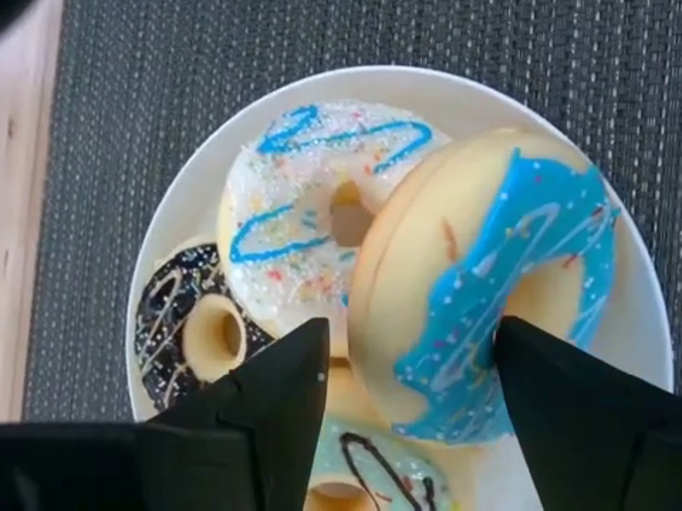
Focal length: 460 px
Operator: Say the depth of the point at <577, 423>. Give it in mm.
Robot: It's roughly 68 mm from the lens.
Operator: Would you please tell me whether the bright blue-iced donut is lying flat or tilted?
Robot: Tilted
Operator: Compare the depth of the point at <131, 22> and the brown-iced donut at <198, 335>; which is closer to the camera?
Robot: The brown-iced donut at <198, 335> is the nearer one.
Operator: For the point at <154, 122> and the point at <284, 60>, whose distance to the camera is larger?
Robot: The point at <154, 122>, by depth.
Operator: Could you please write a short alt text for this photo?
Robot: Dark gripper fingers reach over a white plate of colorfully iced donuts on a dark woven mat.
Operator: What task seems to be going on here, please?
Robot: A gripper seems to be picking up a donut from a plate or placing it there.
